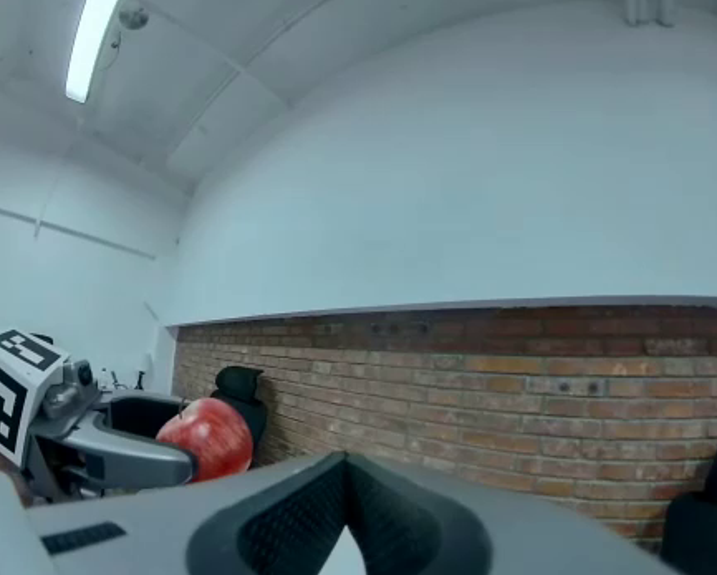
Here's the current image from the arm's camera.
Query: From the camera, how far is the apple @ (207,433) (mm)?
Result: 147 mm.
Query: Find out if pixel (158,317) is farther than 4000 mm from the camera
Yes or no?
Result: No.
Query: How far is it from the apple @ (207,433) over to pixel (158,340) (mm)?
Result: 2623 mm.
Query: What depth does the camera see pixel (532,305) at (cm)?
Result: 60 cm.
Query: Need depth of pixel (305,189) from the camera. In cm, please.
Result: 119 cm.
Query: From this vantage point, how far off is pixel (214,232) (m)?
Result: 1.74 m.
